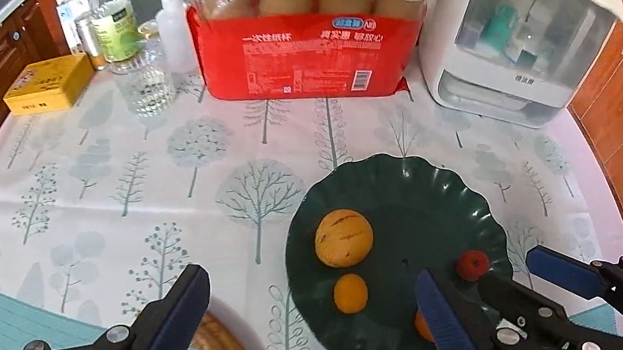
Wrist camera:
<question>If the box drawn around the brown banana is expanded until it covers the striped yellow-orange melon too, which vertical edge of the box stays where it was, the left or right one? Answer in JSON.</question>
<answer>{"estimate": "left"}</answer>
<question>The brown banana would vanish from the frame earliest under a pan in which direction, left or right? Answer in JSON.</question>
<answer>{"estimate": "right"}</answer>
<question>If this image were split down the middle into two tiles, which tile would lack the part of the green plate seen at (422,215), right or left? Answer in JSON.</question>
<answer>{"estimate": "left"}</answer>
<question>Does the part of the green plate seen at (422,215) lie within pixel columns 0 to width / 2? Answer in JSON.</question>
<answer>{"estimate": "no"}</answer>
